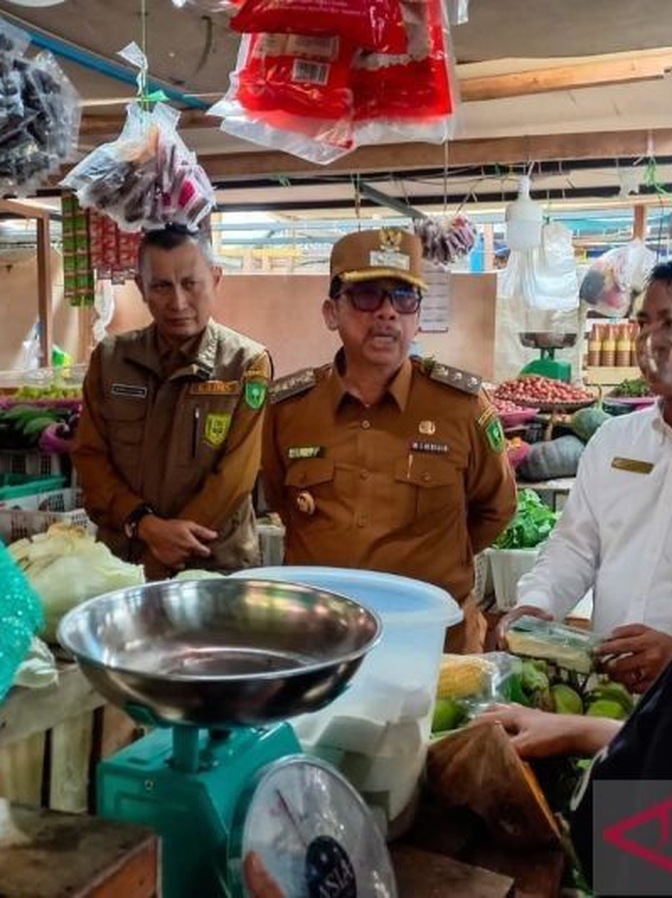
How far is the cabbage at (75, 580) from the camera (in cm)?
145.5
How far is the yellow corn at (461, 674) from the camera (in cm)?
165.8
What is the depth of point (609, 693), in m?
1.695
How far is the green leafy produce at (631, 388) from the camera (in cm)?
670.3
